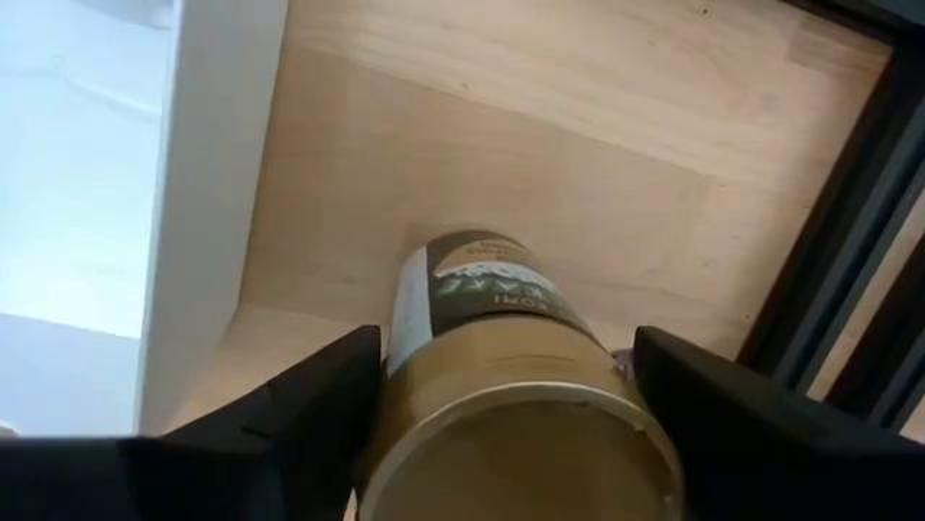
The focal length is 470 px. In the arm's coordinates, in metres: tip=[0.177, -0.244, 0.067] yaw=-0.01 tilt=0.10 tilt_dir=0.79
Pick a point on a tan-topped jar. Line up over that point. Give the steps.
Tan-topped jar: at (505, 378)
Where the gripper would land: (512, 342)
Offset right in the picture ≈ -0.007 m
Offset up in the picture ≈ 0.012 m (measured parallel to the ground, though from here the point appears below the landing spot)
Picture right, in the arm's axes = (cos(yaw), sin(yaw)) = (cos(-0.01), sin(-0.01)) = (1.000, -0.010)
Picture up, in the arm's axes = (-sin(yaw), cos(yaw)) = (0.010, 1.000)
Move = offset right × picture right + offset up × picture up = -0.007 × (1.000, -0.010) + 0.012 × (0.010, 1.000) = (-0.007, 0.012) m
Target = tip + move = (0.177, -0.244) + (-0.007, 0.012) = (0.170, -0.232) m
Distance to move = √((-0.007)² + 0.012²) = 0.014 m
Lined up before moving (within 0.02 m)? 0.014 < 0.02, so yes
